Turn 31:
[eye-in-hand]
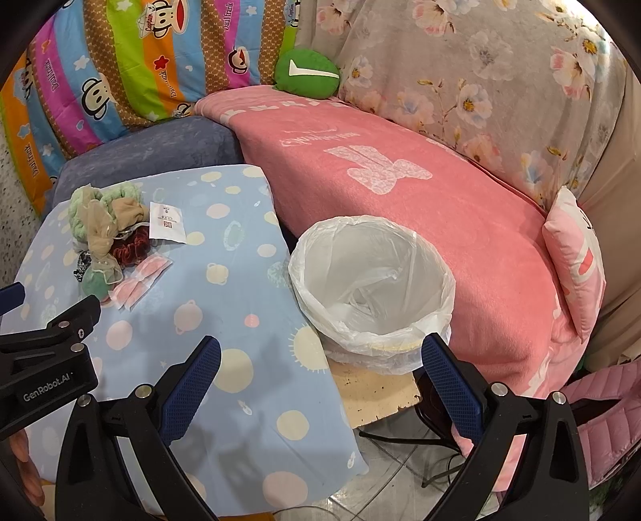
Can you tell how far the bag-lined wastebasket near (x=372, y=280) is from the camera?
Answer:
about 52.5 centimetres
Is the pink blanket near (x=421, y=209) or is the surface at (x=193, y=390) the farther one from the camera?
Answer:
the pink blanket near (x=421, y=209)
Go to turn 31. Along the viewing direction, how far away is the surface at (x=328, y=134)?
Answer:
about 69.4 centimetres
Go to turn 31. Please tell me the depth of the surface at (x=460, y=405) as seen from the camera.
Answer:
about 6.9 centimetres
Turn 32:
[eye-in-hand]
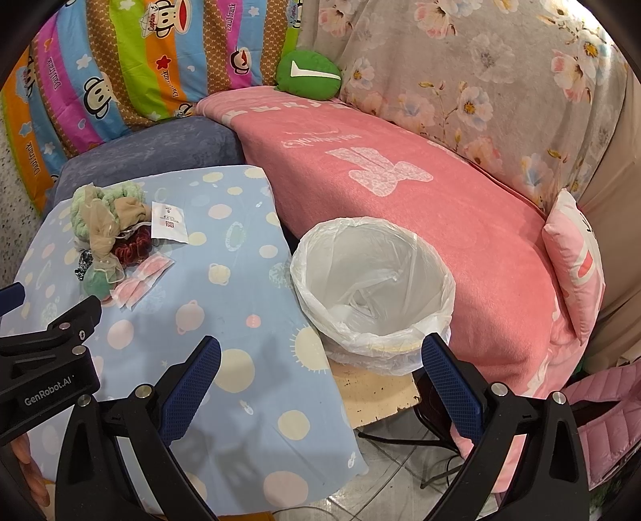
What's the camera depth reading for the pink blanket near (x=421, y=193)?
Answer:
about 54.7 centimetres
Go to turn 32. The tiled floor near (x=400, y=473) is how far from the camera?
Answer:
about 72.7 centimetres
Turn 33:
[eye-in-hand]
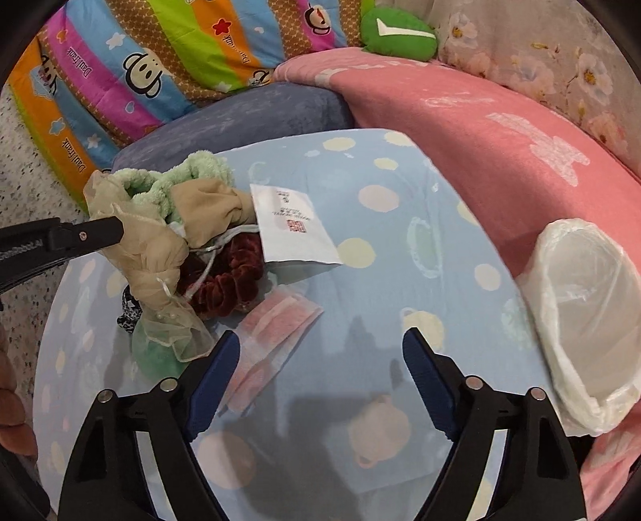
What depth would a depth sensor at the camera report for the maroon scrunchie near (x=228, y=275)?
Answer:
about 17.5 centimetres
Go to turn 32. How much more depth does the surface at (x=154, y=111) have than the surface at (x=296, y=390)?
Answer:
about 46.1 centimetres
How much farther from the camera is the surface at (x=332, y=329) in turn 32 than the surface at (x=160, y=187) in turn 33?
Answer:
10.9 centimetres
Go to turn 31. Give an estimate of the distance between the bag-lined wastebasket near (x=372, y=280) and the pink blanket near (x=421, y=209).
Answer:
about 18.7 centimetres
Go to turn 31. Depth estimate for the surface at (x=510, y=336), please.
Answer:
about 32.6 centimetres
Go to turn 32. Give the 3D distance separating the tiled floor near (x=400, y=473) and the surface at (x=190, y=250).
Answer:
about 108.8 centimetres
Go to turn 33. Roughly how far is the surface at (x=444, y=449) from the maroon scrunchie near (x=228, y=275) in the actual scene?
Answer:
about 19.9 centimetres
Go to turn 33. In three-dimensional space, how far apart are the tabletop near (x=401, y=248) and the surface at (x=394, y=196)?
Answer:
about 7.8 centimetres
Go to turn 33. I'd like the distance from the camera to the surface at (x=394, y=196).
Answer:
about 26.4 centimetres
